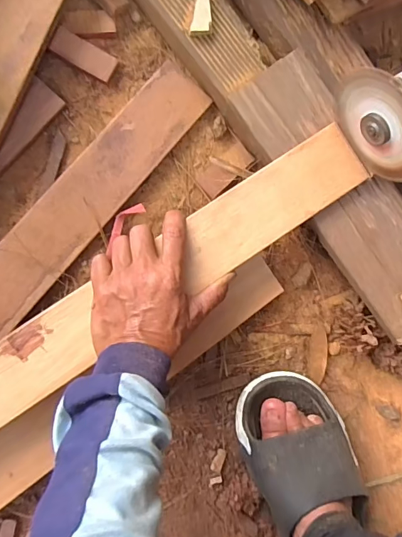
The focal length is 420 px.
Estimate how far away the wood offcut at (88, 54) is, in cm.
43.4
